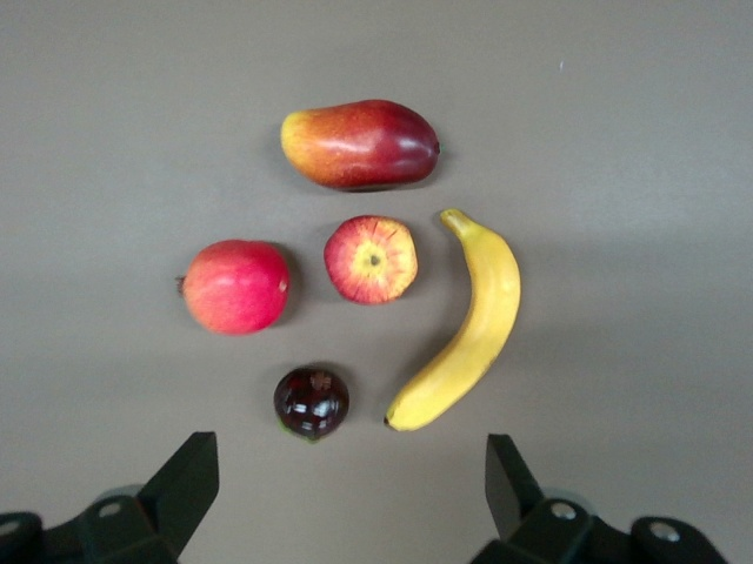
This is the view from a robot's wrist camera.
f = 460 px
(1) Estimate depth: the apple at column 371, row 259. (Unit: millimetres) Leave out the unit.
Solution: 333
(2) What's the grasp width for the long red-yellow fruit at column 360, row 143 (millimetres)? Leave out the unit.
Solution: 62
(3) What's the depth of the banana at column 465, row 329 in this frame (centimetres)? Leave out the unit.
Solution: 37.1
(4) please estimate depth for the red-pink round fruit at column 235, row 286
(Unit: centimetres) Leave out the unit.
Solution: 33.0
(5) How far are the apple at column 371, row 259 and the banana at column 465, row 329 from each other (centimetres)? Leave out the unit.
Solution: 10.1
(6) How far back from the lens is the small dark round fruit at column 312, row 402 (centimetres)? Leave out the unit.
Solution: 35.8
